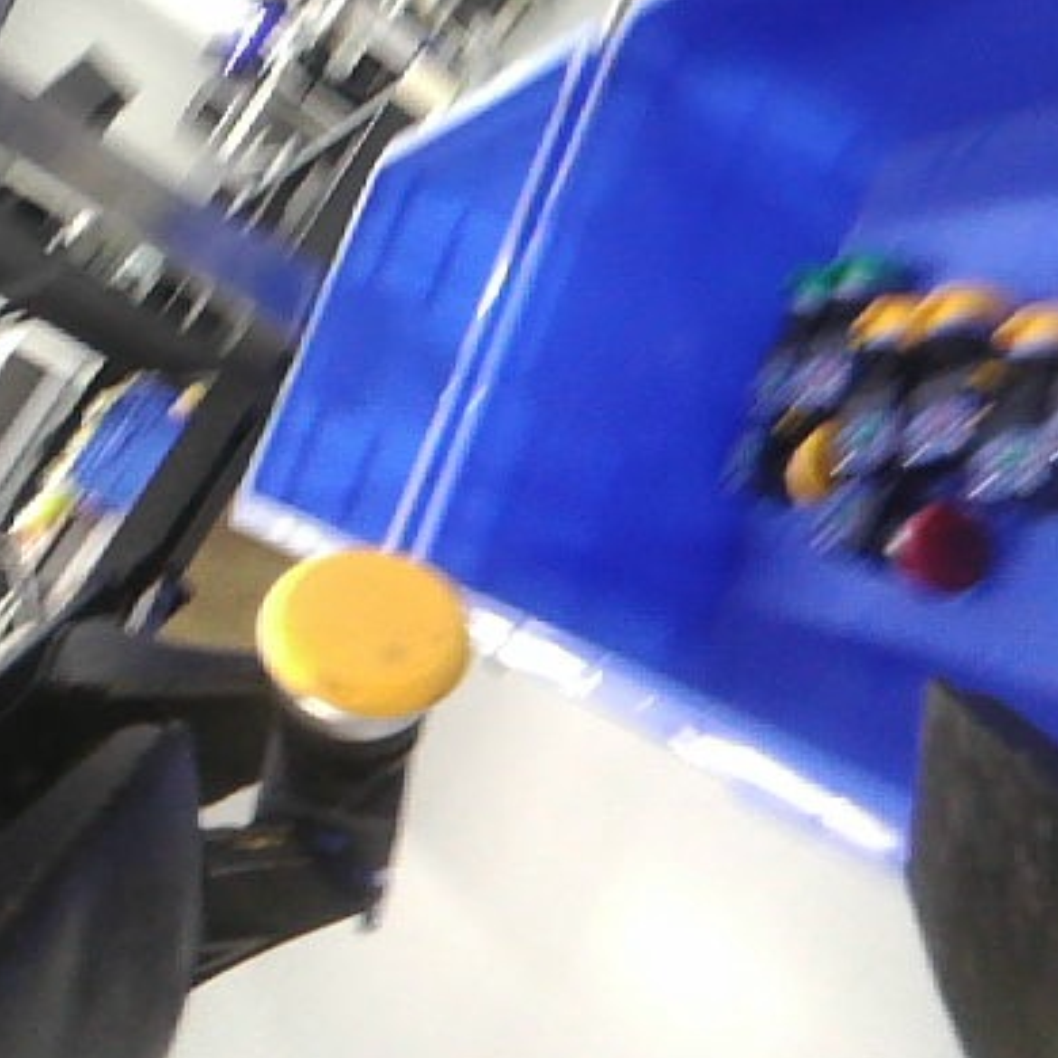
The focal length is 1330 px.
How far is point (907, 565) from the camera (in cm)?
52.6
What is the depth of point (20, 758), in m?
0.289
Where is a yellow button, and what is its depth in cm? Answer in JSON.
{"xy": [364, 636], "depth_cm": 24.2}
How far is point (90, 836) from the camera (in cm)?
9.3
